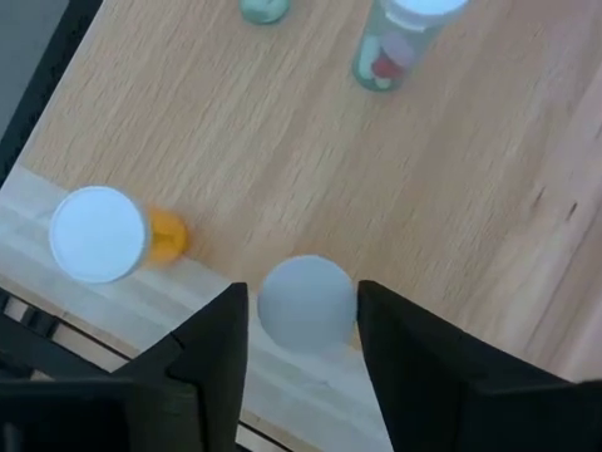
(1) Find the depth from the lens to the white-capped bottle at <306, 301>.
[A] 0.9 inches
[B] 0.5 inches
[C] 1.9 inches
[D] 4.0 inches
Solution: D
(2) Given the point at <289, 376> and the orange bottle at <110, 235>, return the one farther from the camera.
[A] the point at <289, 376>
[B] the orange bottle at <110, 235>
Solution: A
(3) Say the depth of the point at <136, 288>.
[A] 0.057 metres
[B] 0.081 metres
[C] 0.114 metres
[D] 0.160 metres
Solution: D
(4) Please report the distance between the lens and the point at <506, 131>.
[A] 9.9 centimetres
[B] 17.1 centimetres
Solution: B
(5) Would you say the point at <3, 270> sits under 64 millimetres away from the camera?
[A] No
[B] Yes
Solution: A
